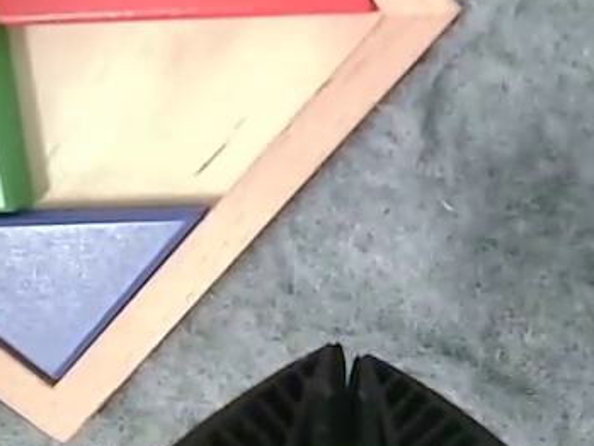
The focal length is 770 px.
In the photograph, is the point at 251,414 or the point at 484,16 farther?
the point at 484,16

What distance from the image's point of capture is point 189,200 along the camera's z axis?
6.26 inches

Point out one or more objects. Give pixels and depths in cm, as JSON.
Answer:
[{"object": "wooden tray", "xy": [240, 208], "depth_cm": 15.2}]

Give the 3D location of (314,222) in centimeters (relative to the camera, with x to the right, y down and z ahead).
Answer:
(0.4, 0.0, 15.9)

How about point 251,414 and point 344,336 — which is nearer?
point 251,414

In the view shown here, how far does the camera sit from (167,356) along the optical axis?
6.73 inches

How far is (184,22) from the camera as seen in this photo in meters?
0.15

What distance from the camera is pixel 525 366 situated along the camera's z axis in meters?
0.16

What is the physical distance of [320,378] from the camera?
121mm

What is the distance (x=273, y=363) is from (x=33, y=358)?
0.05 metres

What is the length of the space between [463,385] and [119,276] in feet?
0.24

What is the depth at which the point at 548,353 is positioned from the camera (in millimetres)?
158

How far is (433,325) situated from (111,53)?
84 mm

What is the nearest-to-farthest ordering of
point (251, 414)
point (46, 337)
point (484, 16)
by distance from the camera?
point (251, 414) → point (484, 16) → point (46, 337)

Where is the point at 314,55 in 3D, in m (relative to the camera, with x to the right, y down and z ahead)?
(0.003, -0.032, 0.148)

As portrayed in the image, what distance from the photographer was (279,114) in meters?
0.15

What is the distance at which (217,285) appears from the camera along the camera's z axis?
16.5 centimetres

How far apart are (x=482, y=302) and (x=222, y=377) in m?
0.06
